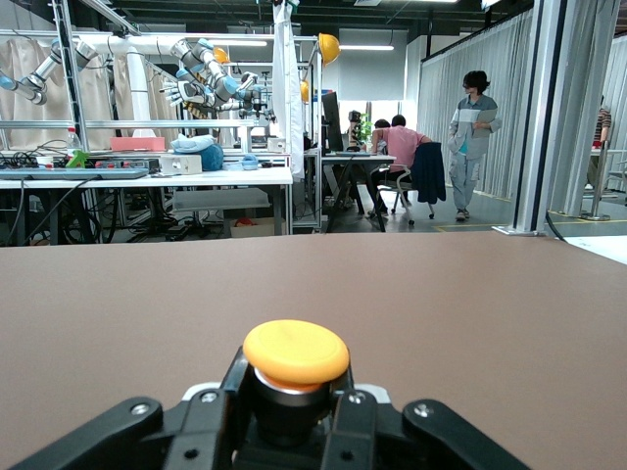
Input: Tell me the distance between the camera and the surface at (436, 275).
Output: Roughly 43.3 cm from the viewpoint.
Input: Give me the direct distance from the orange cap at (295, 352) to the surface at (454, 406).
Output: I get 15.1 cm.
Input: For this photo, is the orange cap at (295, 352) or the surface at (123, 154) closer to the camera?
Output: The orange cap at (295, 352), it seems.
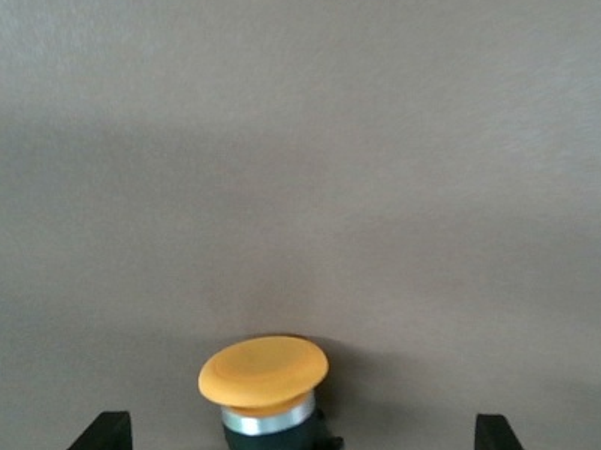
Input: Tell me the distance between the camera and the surface at (362, 26).
Output: Roughly 17.3 cm from the viewpoint.
Input: Give me the direct distance from the surface at (529, 17) to the surface at (362, 26).
Output: I get 4.9 cm.
Input: For this photo, is the surface at (274, 134) or the surface at (122, 437) closer to the camera?
Output: The surface at (122, 437), it seems.
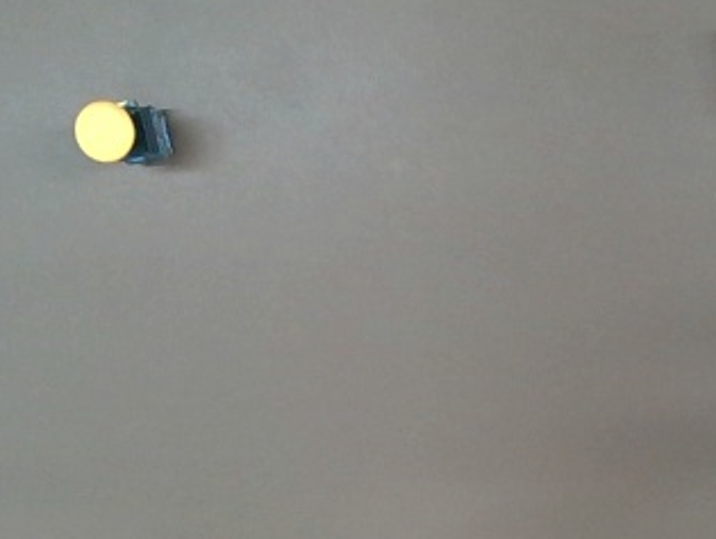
Input: Tell me the distance between the camera and the button at (119, 130).
Output: Roughly 59.9 cm from the viewpoint.
Input: Give me the direct distance from the button at (119, 130) to the surface at (296, 55).
Output: I get 13.8 cm.
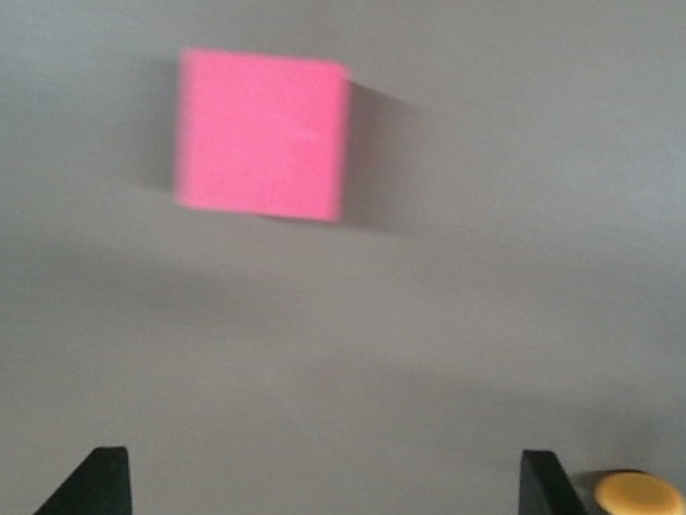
Input: Tell me the distance between the camera and the surface at (271, 185).
Output: Roughly 24.9 cm from the viewpoint.
Input: Give me the direct distance from the orange cap at (642, 502) to the cube at (264, 136).
Output: I get 24.7 cm.
